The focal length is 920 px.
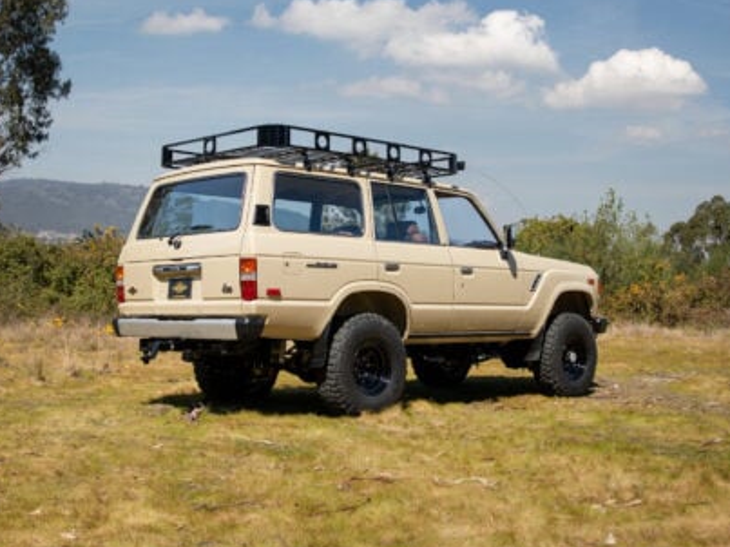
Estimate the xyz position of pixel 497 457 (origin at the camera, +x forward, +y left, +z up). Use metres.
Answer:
(6.16, -0.87, -1.21)

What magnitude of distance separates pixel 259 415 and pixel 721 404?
13.7 ft

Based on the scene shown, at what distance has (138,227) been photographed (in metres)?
8.11

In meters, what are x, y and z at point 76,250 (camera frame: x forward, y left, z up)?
(18.47, 5.79, 0.46)

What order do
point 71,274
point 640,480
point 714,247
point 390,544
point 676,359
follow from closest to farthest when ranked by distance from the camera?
point 390,544 → point 640,480 → point 676,359 → point 71,274 → point 714,247

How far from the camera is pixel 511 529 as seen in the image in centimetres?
461

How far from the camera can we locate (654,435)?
688cm

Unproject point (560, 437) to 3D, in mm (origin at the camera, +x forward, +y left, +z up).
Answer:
(6787, -1423, -1190)

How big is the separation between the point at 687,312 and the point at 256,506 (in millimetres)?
15995

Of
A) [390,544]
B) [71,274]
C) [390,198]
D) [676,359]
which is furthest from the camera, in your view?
[71,274]

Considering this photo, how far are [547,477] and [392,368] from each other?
2429mm

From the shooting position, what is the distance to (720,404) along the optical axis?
27.8ft

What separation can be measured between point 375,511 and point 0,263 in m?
15.1

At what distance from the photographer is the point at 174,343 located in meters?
7.55

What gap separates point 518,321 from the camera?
9005 mm

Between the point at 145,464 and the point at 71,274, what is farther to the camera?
the point at 71,274

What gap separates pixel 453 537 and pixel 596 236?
17.3 meters

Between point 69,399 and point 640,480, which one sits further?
point 69,399

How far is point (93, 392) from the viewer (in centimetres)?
921

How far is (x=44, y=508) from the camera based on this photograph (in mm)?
4981

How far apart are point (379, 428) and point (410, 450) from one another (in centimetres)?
82

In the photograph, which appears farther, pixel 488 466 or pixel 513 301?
pixel 513 301

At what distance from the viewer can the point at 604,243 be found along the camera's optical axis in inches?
823
